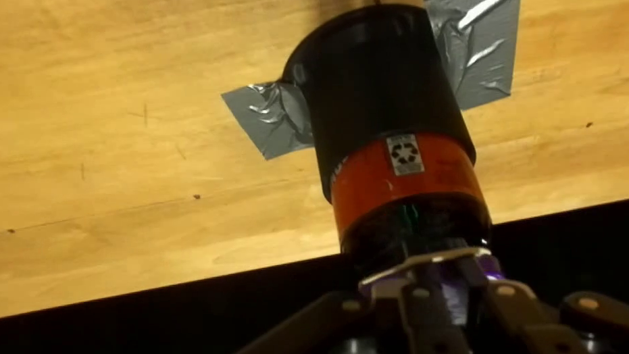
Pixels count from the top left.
> Of the point at (309, 209) and the point at (459, 137), which sits deeper in the scene? Answer in JSON.
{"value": "point at (309, 209)"}
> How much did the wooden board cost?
Can't tell from the photo
> Find the distance between the point at (513, 307) and the camera. Measure in cm. Round it. Answer in JSON.
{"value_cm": 12}
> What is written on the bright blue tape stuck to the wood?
The tape on the wood is silvery grey, not blue, and no writing can be seen on it.
> Give the depth of the black holder at (377, 84) relative to the camera. Measure in cm. Round it. Answer in JSON.
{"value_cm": 23}
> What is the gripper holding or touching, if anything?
A black and orange cylindrical object
> Work out how far the spot at (411, 172) is from the camera's viewpoint. Measure in cm. Round it. Answer in JSON.
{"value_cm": 21}
